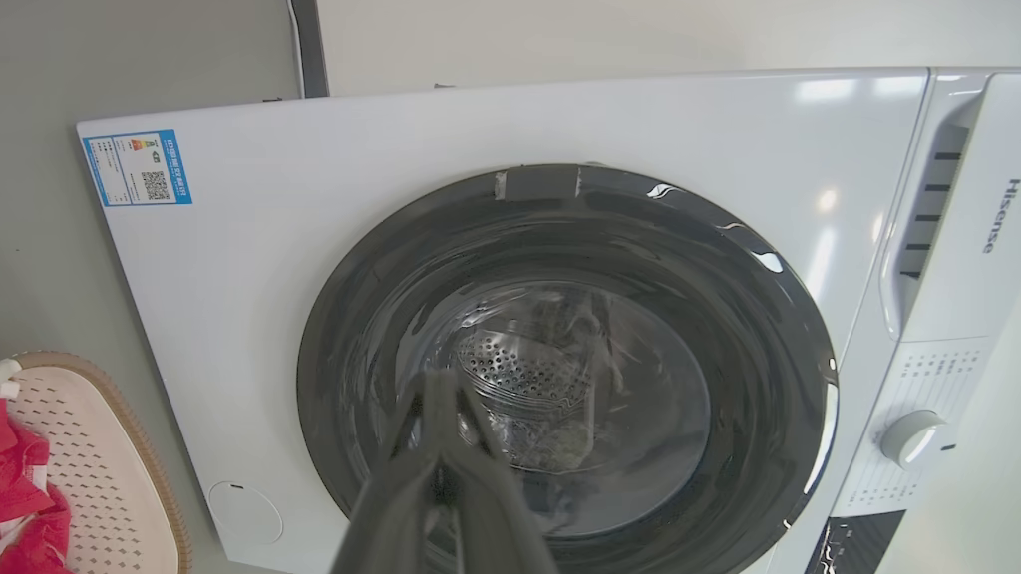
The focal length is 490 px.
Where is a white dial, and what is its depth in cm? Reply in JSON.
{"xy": [909, 435], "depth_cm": 40.0}
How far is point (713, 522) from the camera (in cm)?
44.6
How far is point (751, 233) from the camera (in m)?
0.36
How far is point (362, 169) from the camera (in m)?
0.40
